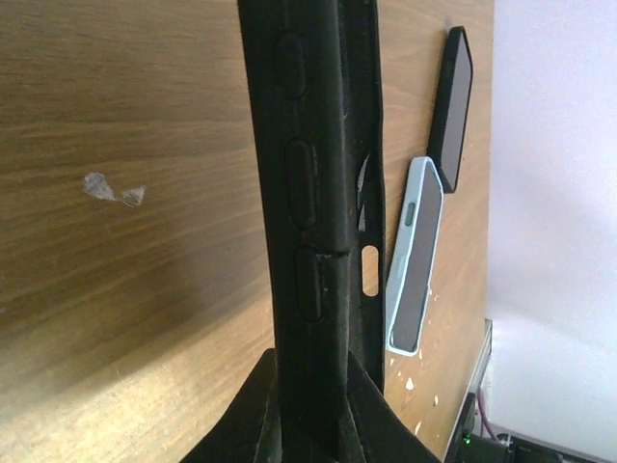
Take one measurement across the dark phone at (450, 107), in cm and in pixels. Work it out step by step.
Physical size: about 14.8 cm
Edge pixels: (440, 179), (462, 27)
Apparent size = sqrt((462 - 440)^2 + (179 - 27)^2) = 154 px
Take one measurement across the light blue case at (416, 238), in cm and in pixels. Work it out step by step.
Physical size: about 15.3 cm
Edge pixels: (396, 352), (431, 161)
Apparent size = sqrt((431 - 396)^2 + (352 - 161)^2) = 194 px
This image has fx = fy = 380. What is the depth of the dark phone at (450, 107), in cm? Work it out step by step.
Distance from the camera = focal length * physical size / apparent size = 380 * 14.8 / 154 = 36.5 cm
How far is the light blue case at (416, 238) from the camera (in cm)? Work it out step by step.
Distance from the camera = focal length * physical size / apparent size = 380 * 15.3 / 194 = 30.0 cm
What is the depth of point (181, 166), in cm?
12.2
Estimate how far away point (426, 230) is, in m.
0.306
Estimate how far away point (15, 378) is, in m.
0.088
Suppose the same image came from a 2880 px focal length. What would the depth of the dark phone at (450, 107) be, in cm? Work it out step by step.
Distance from the camera = focal length * physical size / apparent size = 2880 * 14.8 / 154 = 276.8 cm
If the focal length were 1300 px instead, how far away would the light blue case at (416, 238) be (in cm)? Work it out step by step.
Distance from the camera = focal length * physical size / apparent size = 1300 * 15.3 / 194 = 102.5 cm
